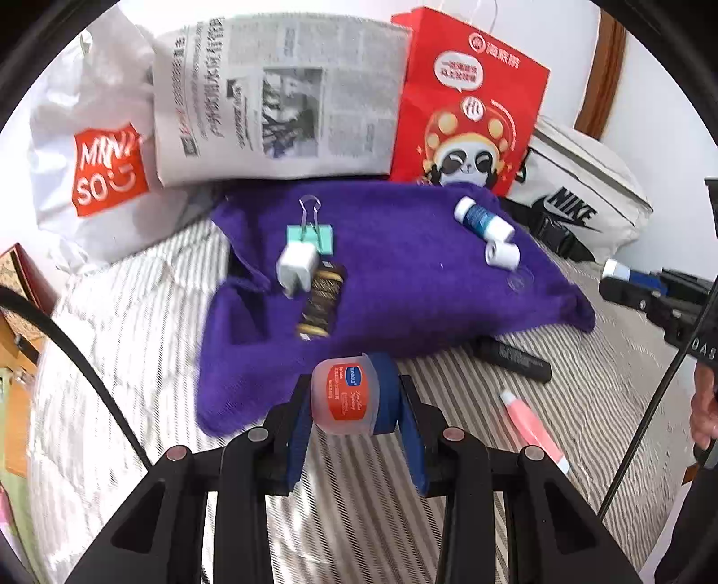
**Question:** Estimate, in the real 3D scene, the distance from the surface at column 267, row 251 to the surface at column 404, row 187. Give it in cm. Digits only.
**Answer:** 18.5

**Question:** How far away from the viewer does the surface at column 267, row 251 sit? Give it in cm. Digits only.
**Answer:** 24.5

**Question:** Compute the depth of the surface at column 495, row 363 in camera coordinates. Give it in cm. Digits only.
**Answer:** 19.6

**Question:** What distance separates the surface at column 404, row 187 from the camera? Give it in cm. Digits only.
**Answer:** 31.1

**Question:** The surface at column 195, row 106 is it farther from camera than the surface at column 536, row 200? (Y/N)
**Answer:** N

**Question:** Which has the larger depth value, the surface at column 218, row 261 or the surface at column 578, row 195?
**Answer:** surface at column 578, row 195

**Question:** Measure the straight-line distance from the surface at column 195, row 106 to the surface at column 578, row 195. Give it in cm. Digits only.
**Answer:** 53.3

